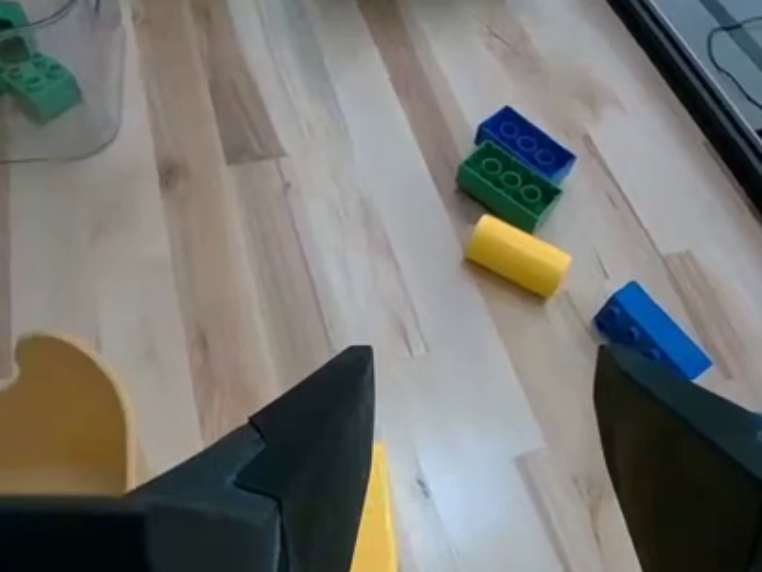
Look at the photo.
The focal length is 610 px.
Input: How far forward is the green brick at (500, 182), measured from the fingertips along where the gripper points?
Output: 304 mm.
Input: In the end effector's frame, what displacement reaches the yellow block at (374, 559)?
Output: Left by 32 mm, down by 158 mm, forward by 111 mm.
Input: Say how far the tool tip is from the yellow cylinder at (513, 253).
Output: 267 mm.
Input: Relative to where the hand is now, is the green brick at (500, 182) left or right?
Output: Right.
Input: Is the target, the blue block at (504, 127), left or right of where the fingers are?
Output: Right.
